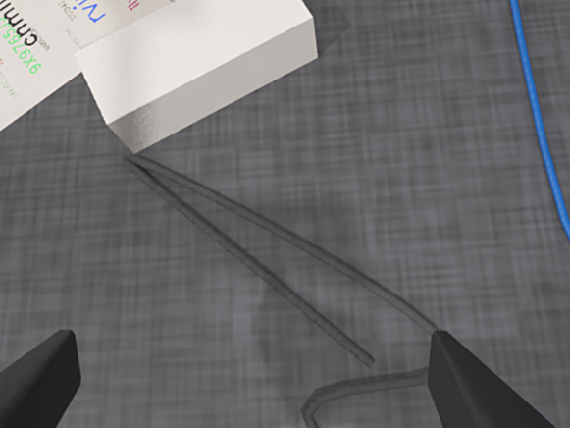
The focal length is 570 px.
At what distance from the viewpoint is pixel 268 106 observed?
258 millimetres

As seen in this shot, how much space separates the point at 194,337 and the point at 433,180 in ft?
0.385

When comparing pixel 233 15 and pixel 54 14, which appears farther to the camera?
pixel 54 14

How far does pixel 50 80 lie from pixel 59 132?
2.9 cm

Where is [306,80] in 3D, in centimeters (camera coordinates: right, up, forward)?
(1.0, 6.1, 26.0)

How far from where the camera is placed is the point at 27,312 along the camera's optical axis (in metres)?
0.242

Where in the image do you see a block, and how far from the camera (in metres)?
(197, 55), 0.235 metres

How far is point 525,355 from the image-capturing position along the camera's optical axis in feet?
0.700

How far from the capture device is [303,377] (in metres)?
0.221

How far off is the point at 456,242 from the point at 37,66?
0.214 meters

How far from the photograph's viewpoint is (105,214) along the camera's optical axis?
9.90 inches

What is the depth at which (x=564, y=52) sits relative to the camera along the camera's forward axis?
249 millimetres

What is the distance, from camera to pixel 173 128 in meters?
0.256

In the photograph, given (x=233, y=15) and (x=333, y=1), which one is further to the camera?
(x=333, y=1)

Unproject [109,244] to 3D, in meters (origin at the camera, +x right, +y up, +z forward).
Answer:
(-0.076, -0.013, 0.247)

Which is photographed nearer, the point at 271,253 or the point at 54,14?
the point at 271,253

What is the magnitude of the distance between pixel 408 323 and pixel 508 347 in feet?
0.124

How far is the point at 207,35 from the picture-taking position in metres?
0.237
